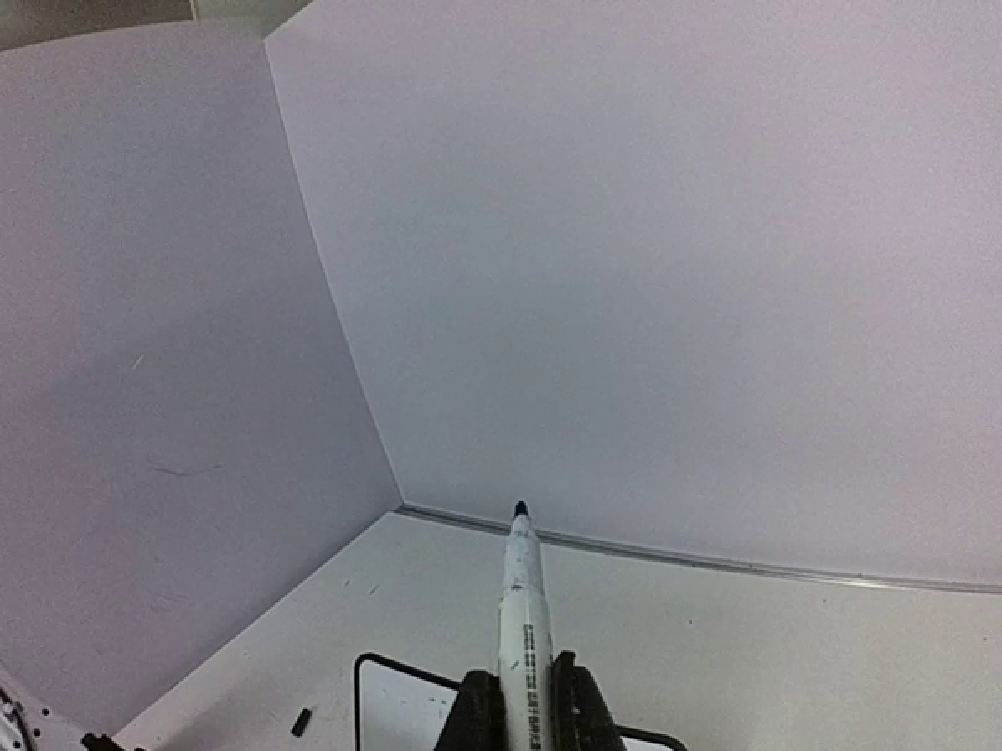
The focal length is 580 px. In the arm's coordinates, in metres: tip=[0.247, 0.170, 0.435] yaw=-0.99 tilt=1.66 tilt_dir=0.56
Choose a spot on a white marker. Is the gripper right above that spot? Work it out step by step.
White marker: pixel (525, 622)
Where the gripper would land: (537, 694)
Gap right in the picture ≈ 0.000 m
Gap up in the picture ≈ 0.012 m
Picture right, in the arm's axes = (cos(yaw), sin(yaw)) = (cos(-0.99), sin(-0.99)) = (0.549, -0.836)
Picture up, in the arm's axes = (-sin(yaw), cos(yaw)) = (0.836, 0.549)
Move = gap right × picture right + gap up × picture up = 0.000 × (0.549, -0.836) + 0.012 × (0.836, 0.549) = (0.010, 0.007) m
Goal = tip + move = (0.247, 0.170) + (0.010, 0.007) = (0.257, 0.177) m
Length of the move = √(0.010² + 0.007²) = 0.012 m
Lined up (within 0.02 m)? 0.012 < 0.02, so yes
